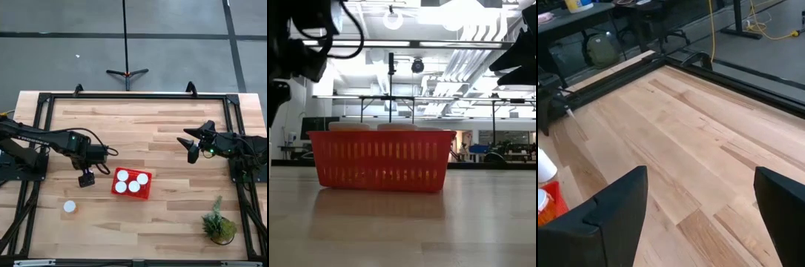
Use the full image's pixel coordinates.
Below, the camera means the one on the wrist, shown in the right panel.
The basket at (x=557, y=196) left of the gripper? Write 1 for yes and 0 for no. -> 1
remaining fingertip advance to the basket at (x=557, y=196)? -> 17.4 centimetres in the pointing direction.
